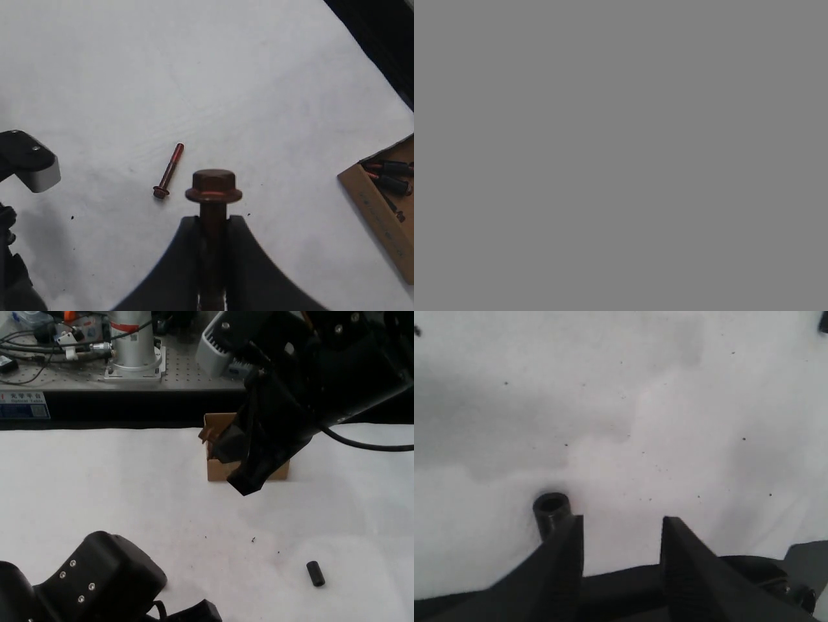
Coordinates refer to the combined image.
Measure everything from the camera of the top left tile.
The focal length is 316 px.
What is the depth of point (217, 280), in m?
0.098
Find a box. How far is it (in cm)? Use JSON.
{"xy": [378, 202], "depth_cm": 37.2}
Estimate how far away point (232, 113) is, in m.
0.436
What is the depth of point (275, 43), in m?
0.487
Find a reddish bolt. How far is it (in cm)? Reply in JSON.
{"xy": [214, 188], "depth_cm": 9.9}
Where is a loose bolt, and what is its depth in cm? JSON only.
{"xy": [170, 170], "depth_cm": 39.0}
